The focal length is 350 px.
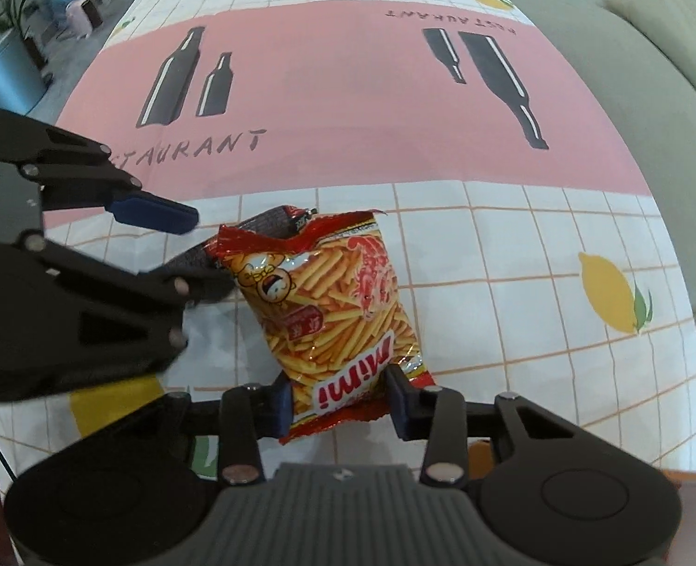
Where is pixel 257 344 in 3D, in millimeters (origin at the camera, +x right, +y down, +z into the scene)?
(-47, 32, 175)

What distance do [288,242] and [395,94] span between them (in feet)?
0.623

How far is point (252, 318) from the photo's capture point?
0.180 m

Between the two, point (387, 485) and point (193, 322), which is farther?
point (193, 322)

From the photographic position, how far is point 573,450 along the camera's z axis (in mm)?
55

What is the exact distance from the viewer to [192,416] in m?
0.078

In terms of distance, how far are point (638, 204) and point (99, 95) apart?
531 millimetres

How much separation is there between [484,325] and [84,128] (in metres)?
0.373

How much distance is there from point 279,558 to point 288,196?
0.641 feet

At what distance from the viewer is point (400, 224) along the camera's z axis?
0.201 meters

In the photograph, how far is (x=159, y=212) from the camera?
0.520ft

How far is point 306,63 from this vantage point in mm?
256

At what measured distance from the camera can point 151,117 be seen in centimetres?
23.3

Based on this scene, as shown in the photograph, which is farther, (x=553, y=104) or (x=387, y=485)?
(x=553, y=104)

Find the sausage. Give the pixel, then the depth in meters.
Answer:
[266, 222], 0.174 meters

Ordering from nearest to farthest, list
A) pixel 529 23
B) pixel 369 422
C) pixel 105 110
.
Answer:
pixel 369 422 → pixel 105 110 → pixel 529 23

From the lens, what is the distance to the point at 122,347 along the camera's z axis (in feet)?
0.273

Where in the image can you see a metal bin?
(5, 73)

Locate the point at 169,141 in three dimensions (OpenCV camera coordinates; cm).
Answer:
(-13.5, -10.8, 22.3)
